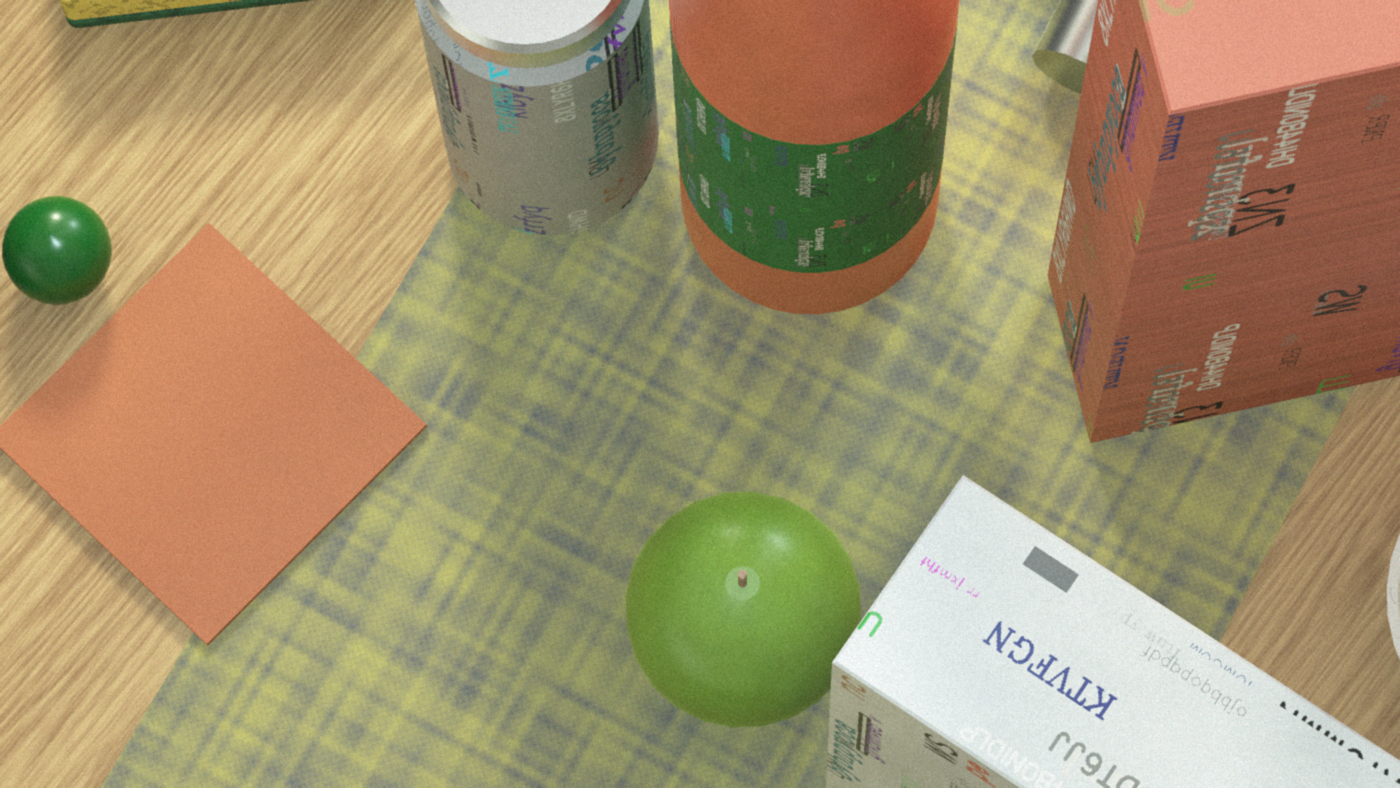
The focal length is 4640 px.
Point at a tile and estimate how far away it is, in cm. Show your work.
Location: (208, 433)
Edges: (98, 541), (316, 323)
Size in the image = sqrt((316 - 98)**2 + (541 - 323)**2) = 308 px
Actual size ~ 9.0 cm
Depth = focal length * actual size / size in the image = 4640 * 9.0 / 308 = 135.6 cm
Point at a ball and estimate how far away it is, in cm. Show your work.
Location: (56, 250)
Edges: (57, 196), (57, 304)
Size in the image = 304 - 196 = 108 px
Actual size ~ 3.1 cm
Depth = focal length * actual size / size in the image = 4640 * 3.1 / 108 = 133.2 cm
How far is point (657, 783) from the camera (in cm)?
131.8
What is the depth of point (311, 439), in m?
1.346
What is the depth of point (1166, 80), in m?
1.075
